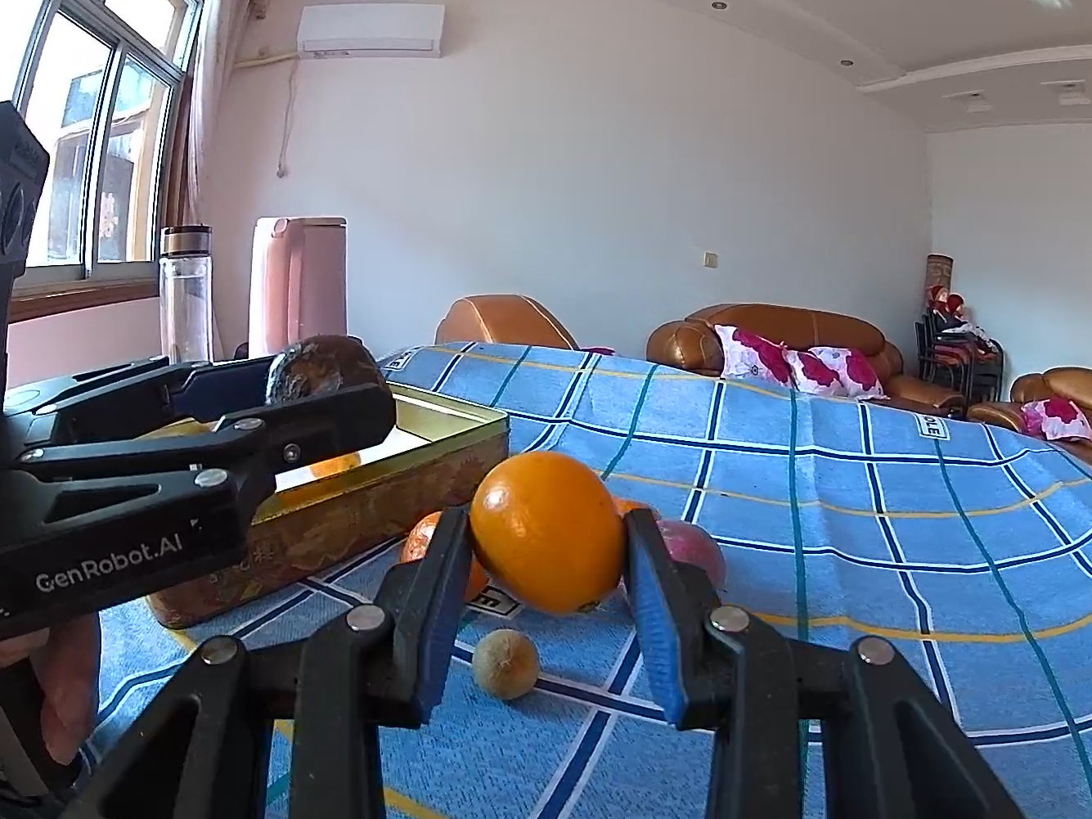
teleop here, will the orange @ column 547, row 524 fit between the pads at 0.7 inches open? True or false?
False.

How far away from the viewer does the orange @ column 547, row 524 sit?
About 4.1 inches.

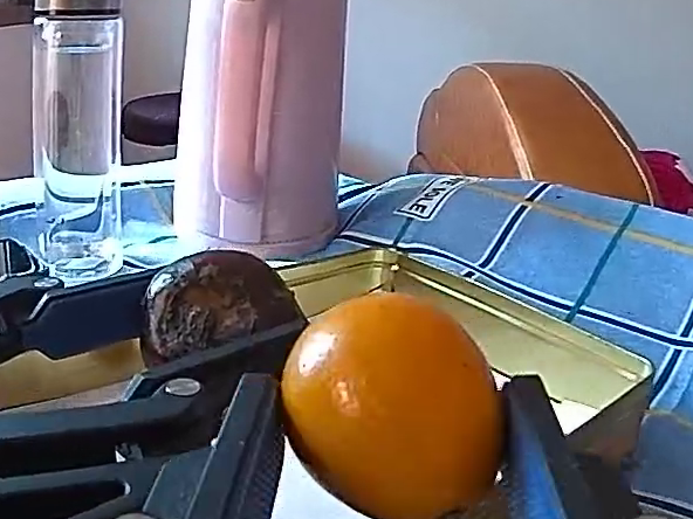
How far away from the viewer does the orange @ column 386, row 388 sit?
About 4.1 inches.

